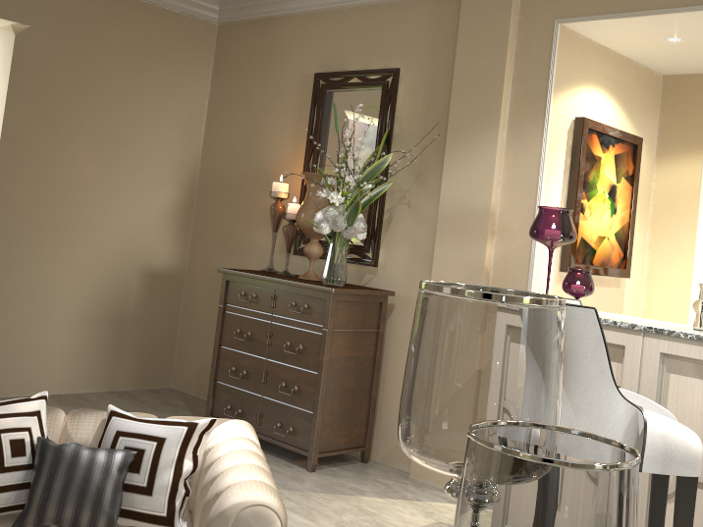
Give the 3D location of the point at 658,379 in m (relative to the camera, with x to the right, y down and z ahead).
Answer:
(1.00, 0.37, 2.89)

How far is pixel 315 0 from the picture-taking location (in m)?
4.67

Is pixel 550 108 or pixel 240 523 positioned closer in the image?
pixel 240 523

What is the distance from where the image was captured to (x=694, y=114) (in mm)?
4361

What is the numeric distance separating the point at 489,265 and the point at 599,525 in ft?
9.14

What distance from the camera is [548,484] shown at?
109 centimetres

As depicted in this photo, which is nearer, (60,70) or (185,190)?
(60,70)

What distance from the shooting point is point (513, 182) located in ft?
12.5

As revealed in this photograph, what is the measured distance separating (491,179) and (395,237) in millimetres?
640

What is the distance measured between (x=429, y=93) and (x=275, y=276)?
1160 millimetres

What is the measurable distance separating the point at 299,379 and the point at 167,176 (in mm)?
1794

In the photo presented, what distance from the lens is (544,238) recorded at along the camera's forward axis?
11.1 ft

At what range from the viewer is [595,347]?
2.39 m

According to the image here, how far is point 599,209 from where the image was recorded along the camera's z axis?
401cm

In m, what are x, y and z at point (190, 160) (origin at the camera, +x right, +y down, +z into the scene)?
(-0.99, -0.63, 5.29)

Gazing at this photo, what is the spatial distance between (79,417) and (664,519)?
1.72 metres

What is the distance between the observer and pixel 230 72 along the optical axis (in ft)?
17.1

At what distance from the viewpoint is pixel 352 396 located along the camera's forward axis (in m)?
4.08

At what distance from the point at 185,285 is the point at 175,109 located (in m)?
1.08

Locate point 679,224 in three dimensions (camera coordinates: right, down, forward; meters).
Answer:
(1.65, -0.20, 4.39)

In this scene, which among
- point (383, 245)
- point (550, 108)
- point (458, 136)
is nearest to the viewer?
point (550, 108)

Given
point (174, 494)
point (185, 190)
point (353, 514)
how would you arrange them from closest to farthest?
1. point (174, 494)
2. point (353, 514)
3. point (185, 190)

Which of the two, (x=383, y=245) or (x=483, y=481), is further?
(x=383, y=245)
